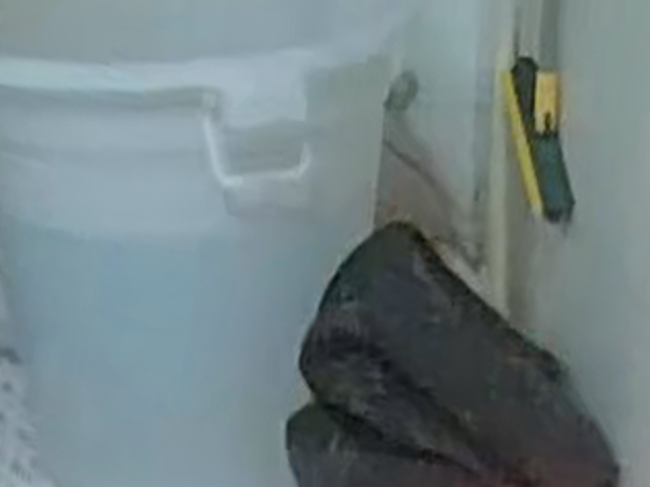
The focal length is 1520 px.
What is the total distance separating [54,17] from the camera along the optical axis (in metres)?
1.919

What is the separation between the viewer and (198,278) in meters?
1.826

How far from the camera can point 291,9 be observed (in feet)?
6.307

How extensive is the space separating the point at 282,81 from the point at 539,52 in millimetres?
288

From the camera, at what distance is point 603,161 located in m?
1.628

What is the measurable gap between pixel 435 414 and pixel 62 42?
0.698 m

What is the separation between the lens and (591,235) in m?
1.655

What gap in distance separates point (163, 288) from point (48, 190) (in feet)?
0.598

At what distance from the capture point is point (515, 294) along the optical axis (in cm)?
188.5

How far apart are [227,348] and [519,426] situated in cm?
43.4

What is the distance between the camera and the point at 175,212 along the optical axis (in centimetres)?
180.9

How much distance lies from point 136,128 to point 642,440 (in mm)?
677

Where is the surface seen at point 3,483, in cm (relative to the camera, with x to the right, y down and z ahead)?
(-38.8, 29.0, 180.3)

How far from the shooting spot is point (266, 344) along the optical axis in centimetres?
182.0

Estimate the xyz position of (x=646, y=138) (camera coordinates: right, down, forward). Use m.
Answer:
(0.310, -0.100, 1.529)

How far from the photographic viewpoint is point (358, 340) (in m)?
1.621

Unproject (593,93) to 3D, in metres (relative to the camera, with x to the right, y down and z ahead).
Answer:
(0.280, -0.156, 1.657)
